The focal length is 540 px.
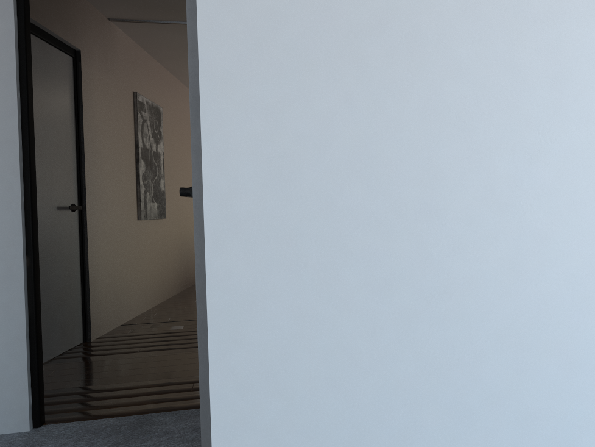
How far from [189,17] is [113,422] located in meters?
1.76

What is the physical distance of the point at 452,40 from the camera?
3.22 ft

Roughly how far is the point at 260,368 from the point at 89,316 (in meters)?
3.40

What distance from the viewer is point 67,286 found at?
3.85 meters

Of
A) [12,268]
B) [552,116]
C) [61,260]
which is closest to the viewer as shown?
[552,116]

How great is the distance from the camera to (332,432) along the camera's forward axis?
1012 mm

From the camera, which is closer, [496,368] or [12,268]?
[496,368]

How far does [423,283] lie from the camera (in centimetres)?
99

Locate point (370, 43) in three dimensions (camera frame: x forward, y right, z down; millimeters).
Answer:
(989, 137, -337)

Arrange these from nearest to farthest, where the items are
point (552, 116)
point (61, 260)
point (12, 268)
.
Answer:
1. point (552, 116)
2. point (12, 268)
3. point (61, 260)

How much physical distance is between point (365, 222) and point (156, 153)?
16.0ft

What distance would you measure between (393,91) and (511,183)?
0.29m

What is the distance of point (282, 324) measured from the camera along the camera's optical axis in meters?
1.01

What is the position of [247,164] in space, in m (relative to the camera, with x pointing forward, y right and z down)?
(1.01, -0.09, -0.11)

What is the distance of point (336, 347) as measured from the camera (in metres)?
1.01

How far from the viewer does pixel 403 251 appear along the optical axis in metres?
1.00

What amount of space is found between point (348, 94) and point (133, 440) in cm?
183

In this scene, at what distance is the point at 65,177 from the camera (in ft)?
12.7

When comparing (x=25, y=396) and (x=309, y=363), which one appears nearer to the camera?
(x=309, y=363)

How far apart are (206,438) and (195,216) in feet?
2.14

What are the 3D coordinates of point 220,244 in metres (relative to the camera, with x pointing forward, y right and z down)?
(1.01, -0.14, 0.04)

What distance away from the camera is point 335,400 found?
3.31ft
